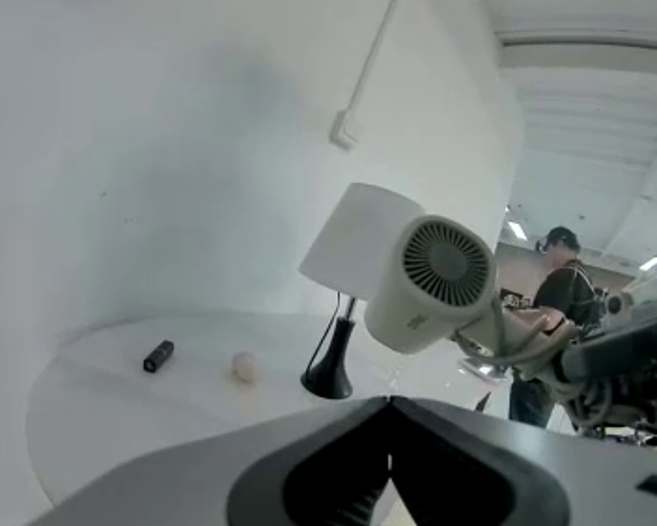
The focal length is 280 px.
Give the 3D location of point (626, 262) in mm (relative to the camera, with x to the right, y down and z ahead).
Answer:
(5878, -18, 3711)

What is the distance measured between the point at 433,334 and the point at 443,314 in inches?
1.35

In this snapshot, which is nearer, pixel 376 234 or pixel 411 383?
pixel 376 234

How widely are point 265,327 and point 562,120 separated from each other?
10.018ft

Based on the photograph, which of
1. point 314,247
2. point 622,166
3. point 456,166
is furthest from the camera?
point 622,166

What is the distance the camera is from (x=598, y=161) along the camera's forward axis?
83.17 inches

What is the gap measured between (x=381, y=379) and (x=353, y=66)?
90.8 cm

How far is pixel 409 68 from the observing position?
95.1 centimetres

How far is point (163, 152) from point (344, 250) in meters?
0.45

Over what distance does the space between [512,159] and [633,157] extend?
1453 mm

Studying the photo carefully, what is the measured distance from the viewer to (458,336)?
0.615ft

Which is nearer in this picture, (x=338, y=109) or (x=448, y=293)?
(x=448, y=293)

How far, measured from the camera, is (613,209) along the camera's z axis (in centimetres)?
270.9

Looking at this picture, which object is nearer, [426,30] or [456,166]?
[426,30]

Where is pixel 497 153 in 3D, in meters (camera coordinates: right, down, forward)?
(1.258, -0.856, 1.816)

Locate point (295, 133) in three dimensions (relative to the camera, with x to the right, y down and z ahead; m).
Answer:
(-0.097, -0.350, 0.738)

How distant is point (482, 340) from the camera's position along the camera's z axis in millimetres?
171

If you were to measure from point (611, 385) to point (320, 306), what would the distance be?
0.86 meters

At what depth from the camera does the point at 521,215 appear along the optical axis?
4.39 m

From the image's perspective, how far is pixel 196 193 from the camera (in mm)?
620

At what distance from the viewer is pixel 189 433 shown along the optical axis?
311mm

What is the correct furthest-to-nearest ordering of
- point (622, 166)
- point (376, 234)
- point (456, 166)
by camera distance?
point (622, 166) → point (456, 166) → point (376, 234)

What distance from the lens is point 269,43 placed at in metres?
0.61
